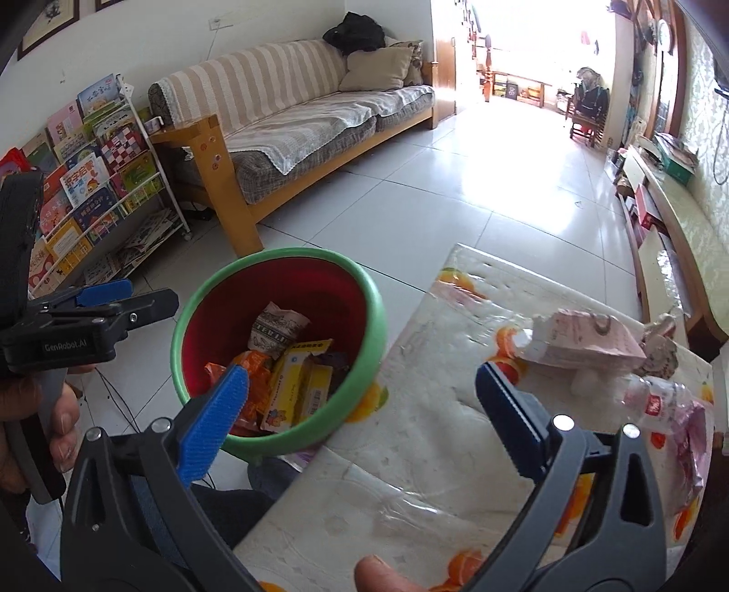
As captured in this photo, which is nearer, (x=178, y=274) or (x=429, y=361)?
(x=429, y=361)

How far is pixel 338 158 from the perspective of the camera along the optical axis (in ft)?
4.13

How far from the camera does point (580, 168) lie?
5.070 ft

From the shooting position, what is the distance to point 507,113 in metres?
2.51

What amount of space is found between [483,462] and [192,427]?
0.755 feet

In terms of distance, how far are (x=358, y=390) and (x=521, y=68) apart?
16.387 ft

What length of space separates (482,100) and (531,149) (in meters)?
1.91

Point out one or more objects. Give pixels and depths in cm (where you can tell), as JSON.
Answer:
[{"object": "table", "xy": [410, 433], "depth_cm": 22.0}, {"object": "crushed clear plastic bottle", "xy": [656, 401]}, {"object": "bin", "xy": [378, 319], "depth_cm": 24.7}, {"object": "torn pink paper packet", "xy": [588, 339], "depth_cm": 19.2}, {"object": "thin pinkish bag", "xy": [697, 437]}]

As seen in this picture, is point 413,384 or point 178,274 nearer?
point 413,384

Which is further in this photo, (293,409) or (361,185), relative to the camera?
(361,185)

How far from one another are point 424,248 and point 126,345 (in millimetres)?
1284

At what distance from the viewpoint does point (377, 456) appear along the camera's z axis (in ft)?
0.68

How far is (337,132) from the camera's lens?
111.5cm

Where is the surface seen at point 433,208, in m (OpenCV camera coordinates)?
(0.320, -0.347, 1.208)

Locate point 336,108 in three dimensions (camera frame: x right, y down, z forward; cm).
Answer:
(-13.6, -90.8, 123.1)

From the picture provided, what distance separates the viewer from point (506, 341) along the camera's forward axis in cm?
26.9

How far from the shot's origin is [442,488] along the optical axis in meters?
0.18

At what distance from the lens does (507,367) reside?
0.819ft
